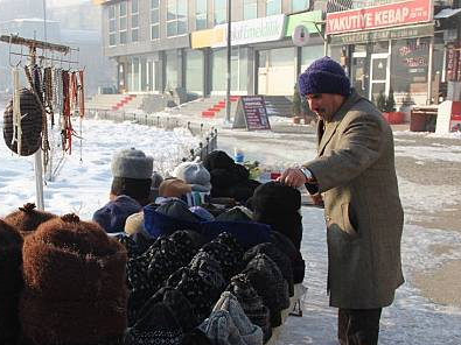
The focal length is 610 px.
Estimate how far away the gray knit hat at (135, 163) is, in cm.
441.0
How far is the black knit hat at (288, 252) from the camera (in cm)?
339.6
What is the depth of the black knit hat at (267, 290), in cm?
275.8
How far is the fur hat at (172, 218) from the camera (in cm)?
326.8
